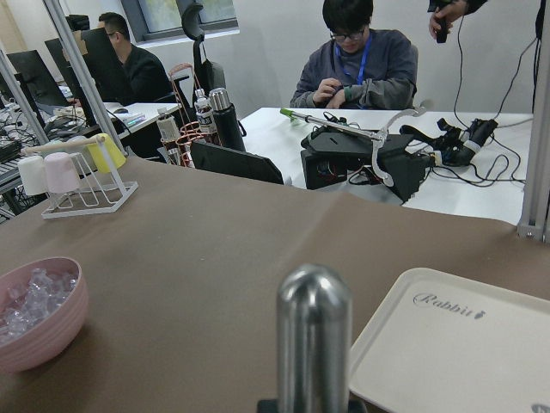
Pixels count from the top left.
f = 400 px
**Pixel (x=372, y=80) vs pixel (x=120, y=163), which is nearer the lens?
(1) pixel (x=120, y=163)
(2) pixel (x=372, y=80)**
(1) pixel (x=120, y=163)

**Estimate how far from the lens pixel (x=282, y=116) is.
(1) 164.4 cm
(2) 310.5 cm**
(1) 164.4 cm

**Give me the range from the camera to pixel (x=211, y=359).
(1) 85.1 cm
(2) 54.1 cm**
(2) 54.1 cm

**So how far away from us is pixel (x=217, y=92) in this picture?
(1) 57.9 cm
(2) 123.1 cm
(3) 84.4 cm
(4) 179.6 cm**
(2) 123.1 cm

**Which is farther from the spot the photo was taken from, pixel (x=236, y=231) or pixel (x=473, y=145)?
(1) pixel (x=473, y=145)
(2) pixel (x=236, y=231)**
(1) pixel (x=473, y=145)

